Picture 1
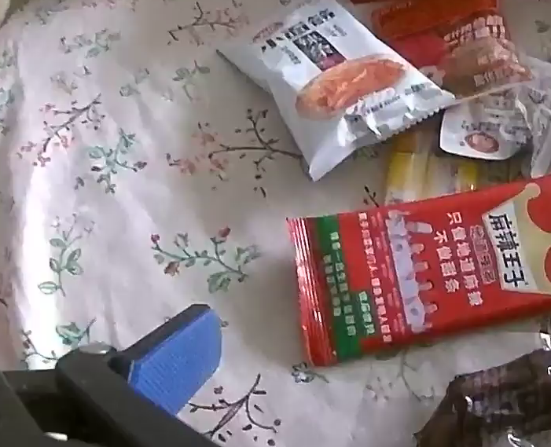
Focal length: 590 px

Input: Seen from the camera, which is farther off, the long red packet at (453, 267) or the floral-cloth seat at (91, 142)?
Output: The floral-cloth seat
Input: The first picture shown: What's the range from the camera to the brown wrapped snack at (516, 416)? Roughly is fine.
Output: 19 centimeters
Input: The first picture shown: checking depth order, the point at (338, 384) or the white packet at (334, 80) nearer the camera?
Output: The point at (338, 384)
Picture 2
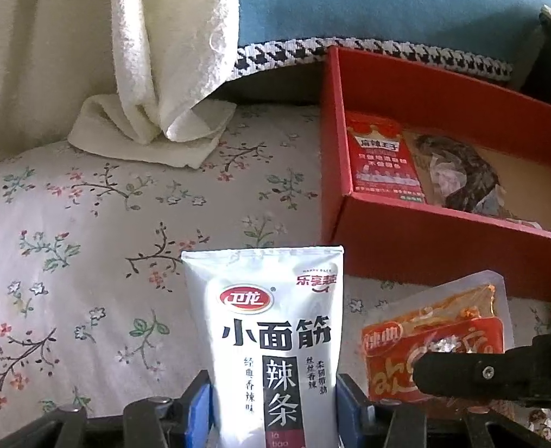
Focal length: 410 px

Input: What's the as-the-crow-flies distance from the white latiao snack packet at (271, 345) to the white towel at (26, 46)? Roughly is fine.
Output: 27 centimeters
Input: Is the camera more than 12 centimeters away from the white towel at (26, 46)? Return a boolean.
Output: True
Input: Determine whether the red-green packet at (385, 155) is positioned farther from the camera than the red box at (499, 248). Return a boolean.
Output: True
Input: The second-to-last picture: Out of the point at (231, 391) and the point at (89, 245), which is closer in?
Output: The point at (231, 391)
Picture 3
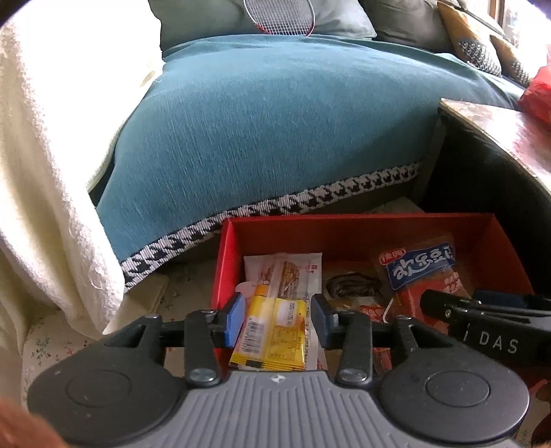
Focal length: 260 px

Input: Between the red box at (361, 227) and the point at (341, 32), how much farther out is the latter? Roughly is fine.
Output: 36 centimeters
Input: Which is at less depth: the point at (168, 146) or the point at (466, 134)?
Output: The point at (168, 146)
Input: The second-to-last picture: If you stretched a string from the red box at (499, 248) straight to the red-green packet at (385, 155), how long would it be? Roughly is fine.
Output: 13 centimeters
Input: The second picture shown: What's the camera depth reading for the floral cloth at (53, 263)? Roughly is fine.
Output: 23 centimeters
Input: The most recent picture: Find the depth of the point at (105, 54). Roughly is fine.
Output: 15 centimeters
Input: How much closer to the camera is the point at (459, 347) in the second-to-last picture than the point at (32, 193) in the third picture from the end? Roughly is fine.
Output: 14 centimeters
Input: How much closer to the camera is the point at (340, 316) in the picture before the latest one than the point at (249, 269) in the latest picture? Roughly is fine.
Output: 7 centimeters
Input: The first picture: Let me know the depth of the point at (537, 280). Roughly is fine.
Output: 22 centimeters
